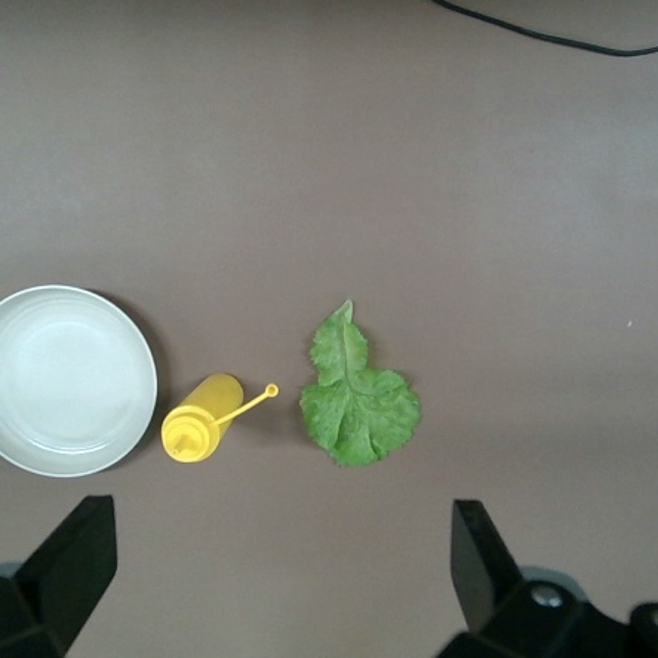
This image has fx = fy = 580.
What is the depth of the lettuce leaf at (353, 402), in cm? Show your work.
Physical span ≈ 14.3 cm
Edge pixels: (311, 341), (388, 452)
Apparent span = √((388 - 311)² + (452 - 341)²) = 135 px
Depth = focal length · physical span / apparent span = 580 · 14.3 / 135 = 61.4 cm
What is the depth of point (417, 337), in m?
0.60
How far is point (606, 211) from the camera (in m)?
0.59
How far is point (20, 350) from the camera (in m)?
0.59
